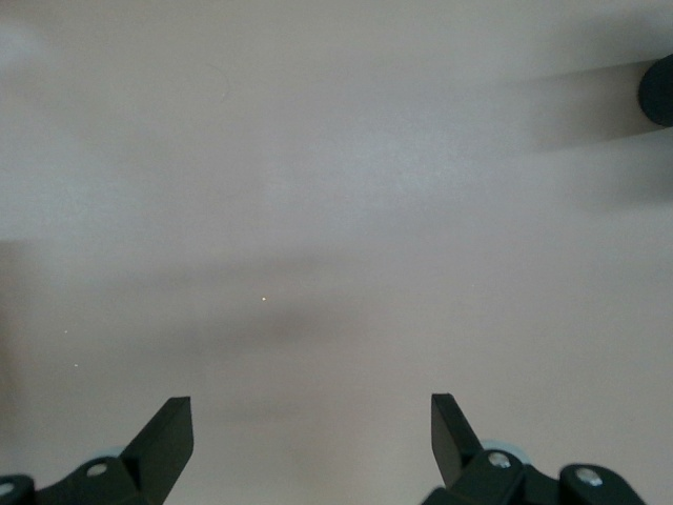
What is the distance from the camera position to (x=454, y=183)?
0.581 metres

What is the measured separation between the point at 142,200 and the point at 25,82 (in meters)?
0.230

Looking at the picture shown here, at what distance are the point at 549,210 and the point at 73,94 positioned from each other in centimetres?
70.3

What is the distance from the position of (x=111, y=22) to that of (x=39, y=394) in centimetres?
57.2

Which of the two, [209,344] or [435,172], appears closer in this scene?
[435,172]

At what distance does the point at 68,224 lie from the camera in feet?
1.972

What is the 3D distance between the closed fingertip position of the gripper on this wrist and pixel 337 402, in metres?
0.495

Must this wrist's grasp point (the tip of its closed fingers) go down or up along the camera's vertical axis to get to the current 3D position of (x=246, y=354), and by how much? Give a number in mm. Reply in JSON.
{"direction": "down", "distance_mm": 93}

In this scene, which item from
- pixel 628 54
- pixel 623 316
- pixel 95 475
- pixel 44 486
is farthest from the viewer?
pixel 44 486

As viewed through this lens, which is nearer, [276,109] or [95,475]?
[95,475]

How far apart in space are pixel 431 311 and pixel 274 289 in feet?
0.773

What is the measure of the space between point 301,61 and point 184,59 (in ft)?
0.540

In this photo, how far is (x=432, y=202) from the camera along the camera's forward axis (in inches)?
23.04

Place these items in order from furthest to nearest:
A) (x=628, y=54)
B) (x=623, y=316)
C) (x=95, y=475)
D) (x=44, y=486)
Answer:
(x=44, y=486) > (x=623, y=316) > (x=628, y=54) > (x=95, y=475)

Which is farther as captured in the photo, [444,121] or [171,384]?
[171,384]

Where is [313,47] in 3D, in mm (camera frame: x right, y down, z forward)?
(-35, -286, 561)

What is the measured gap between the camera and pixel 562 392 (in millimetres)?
618

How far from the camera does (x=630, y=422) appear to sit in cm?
62.2

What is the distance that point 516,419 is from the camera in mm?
625

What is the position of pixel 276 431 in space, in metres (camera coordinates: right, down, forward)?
(-0.099, 0.280, 0.638)

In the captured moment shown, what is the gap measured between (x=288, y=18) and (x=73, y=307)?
533mm

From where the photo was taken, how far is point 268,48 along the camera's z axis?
0.563 m

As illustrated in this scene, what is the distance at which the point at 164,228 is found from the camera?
23.59 inches

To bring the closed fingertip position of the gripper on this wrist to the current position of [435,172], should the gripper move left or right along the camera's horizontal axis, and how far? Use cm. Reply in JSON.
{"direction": "right", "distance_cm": 14.8}

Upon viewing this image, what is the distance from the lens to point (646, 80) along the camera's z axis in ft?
1.786

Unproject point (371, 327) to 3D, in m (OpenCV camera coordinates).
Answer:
(0.049, 0.110, 0.612)

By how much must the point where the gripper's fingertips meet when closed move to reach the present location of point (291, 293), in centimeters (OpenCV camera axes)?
(-6.0, -0.2, 44.4)
